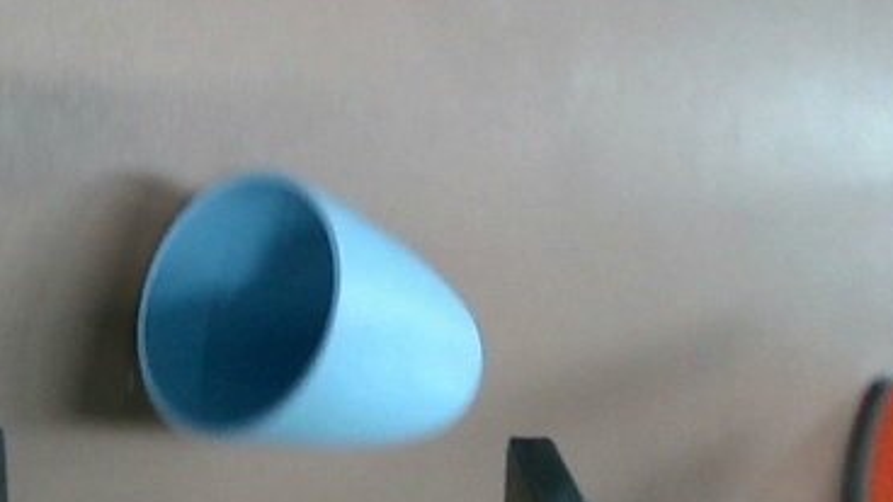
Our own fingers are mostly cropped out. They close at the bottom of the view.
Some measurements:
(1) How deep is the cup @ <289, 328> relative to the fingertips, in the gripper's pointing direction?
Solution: Approximately 15.9cm
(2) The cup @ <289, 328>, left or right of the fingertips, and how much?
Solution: 0.1cm to the right
